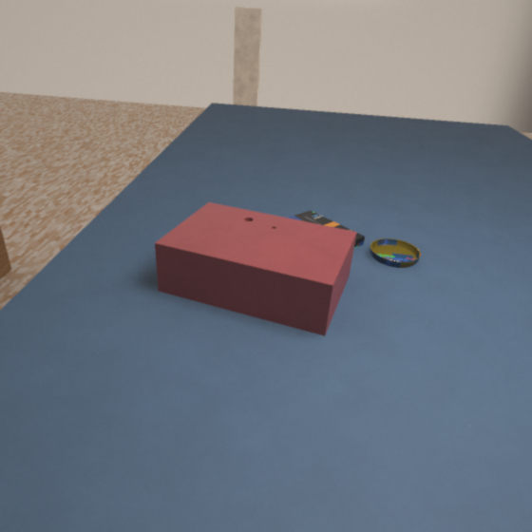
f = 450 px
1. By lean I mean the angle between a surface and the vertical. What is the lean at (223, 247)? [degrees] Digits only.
90
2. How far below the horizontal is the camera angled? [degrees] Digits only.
30
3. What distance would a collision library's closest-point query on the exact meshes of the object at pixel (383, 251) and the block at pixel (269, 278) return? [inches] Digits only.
2
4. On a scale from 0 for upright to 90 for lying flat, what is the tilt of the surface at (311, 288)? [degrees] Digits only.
0
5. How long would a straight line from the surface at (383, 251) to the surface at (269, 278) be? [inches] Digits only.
10
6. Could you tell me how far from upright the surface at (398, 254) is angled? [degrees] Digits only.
90
